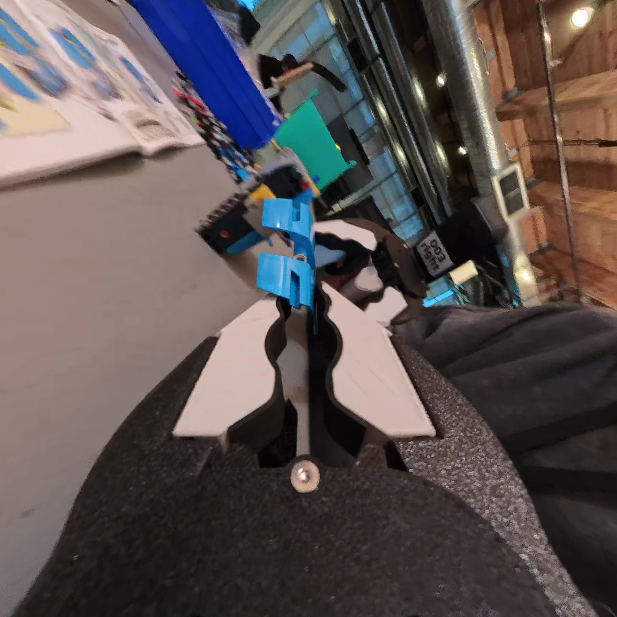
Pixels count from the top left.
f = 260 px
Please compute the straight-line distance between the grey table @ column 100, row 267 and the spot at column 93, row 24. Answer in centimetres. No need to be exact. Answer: approx 34cm
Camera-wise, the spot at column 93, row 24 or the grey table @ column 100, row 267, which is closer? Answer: The grey table @ column 100, row 267 is closer to the camera.
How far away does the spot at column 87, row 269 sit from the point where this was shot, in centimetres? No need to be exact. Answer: The spot at column 87, row 269 sits about 14cm away.
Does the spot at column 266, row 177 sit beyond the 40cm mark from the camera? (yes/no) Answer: no
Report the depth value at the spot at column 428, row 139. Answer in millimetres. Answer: Maybe 4580mm.
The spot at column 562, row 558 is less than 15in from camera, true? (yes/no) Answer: yes
